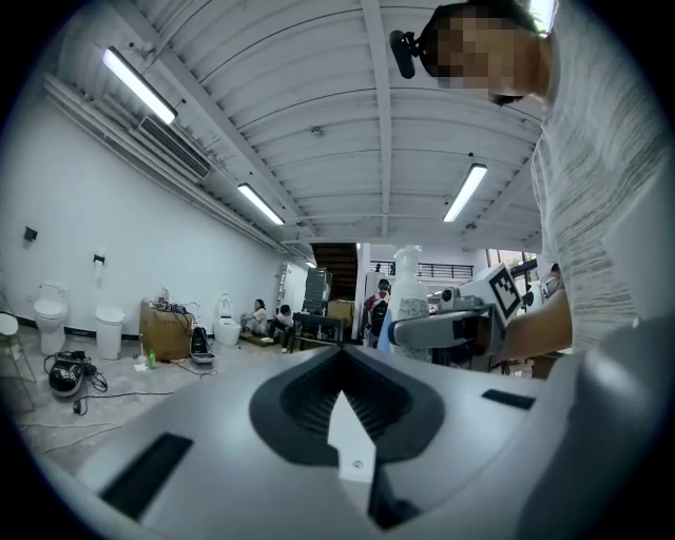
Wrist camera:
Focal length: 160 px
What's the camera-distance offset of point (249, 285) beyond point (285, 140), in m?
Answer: Along the viewing axis, point (249, 285) lies beyond point (285, 140) by 2.27 metres.
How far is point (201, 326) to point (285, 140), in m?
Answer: The segment joining point (201, 326) and point (285, 140) has a length of 3.03 metres.
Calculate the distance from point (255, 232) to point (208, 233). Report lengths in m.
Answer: Point (208, 233) lies at a distance from point (255, 232) of about 1.06 metres.
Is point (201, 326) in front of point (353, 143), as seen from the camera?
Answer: no
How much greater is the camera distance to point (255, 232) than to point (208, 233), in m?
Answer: The extra depth of point (255, 232) over point (208, 233) is 0.80 metres.
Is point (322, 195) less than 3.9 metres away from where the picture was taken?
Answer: yes
